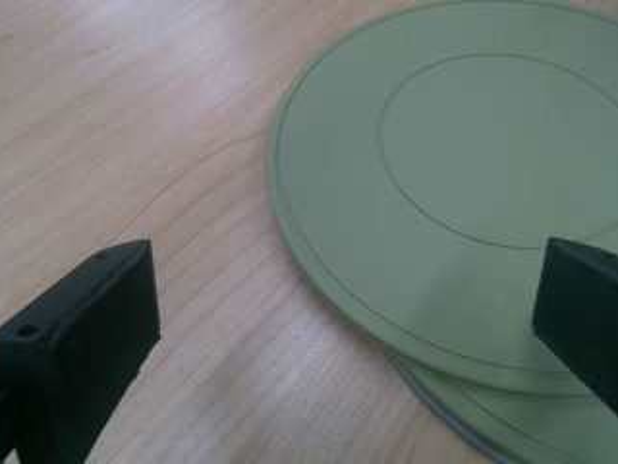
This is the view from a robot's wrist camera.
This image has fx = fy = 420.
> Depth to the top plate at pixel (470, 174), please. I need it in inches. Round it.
5 inches
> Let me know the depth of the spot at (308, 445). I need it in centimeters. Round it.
11 centimeters
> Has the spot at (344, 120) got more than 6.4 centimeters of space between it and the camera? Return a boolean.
true
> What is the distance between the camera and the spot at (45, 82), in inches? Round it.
8 inches
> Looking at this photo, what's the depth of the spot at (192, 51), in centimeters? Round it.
20 centimeters
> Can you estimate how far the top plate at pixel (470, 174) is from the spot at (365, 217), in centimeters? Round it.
4 centimeters
